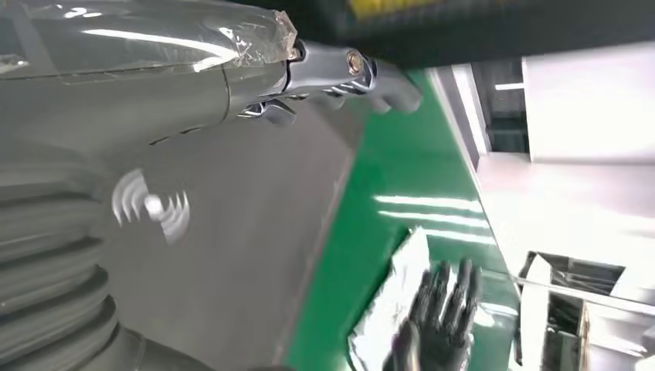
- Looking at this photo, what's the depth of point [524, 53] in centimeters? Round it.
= 21
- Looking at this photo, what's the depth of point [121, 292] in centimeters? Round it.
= 24
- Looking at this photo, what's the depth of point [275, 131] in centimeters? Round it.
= 36
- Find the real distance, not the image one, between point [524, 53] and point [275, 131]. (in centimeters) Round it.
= 24
